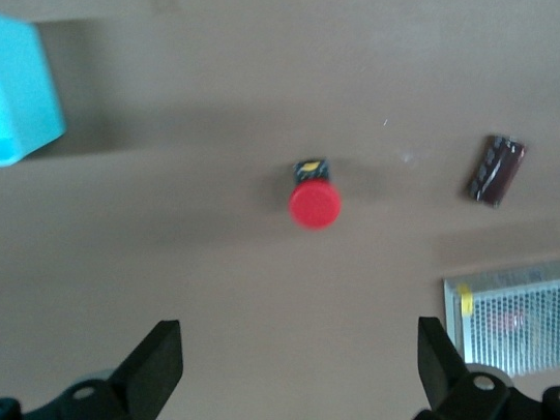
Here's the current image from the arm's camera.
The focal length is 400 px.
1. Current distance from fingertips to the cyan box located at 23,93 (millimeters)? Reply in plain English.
Right now, the cyan box located at 23,93 is 280mm from the gripper tips.
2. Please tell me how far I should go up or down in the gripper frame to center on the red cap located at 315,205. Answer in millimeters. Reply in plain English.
The gripper's vertical error to the red cap located at 315,205, expressed in its own frame, is 29mm up.
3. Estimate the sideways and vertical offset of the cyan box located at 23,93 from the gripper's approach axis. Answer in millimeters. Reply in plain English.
To line the gripper up with the cyan box located at 23,93 in its own frame, it should move 215mm to the left and 112mm up.
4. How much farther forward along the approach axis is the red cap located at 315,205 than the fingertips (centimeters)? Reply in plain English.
Only counting the approach direction, the red cap located at 315,205 is forward of the fingertip plane by 13.7cm.
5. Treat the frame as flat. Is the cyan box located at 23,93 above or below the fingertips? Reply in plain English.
In the frame, the cyan box located at 23,93 is above the fingertips.
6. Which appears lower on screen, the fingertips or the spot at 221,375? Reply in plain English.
The spot at 221,375 is lower in the photo.
